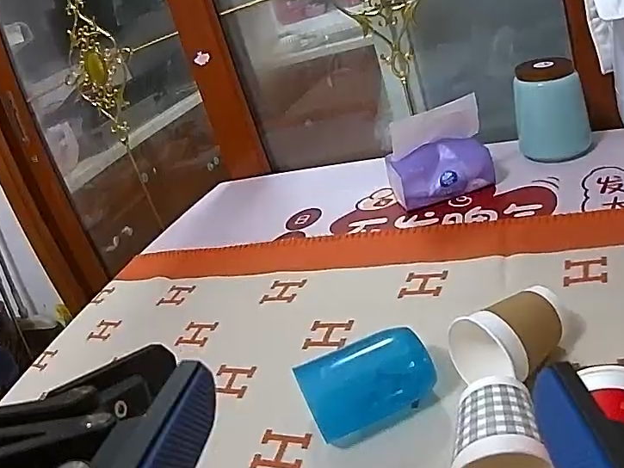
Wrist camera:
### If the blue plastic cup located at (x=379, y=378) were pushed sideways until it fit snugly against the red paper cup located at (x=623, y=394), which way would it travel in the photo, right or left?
Right

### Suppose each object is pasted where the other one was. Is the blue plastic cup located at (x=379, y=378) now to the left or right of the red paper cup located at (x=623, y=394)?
Right

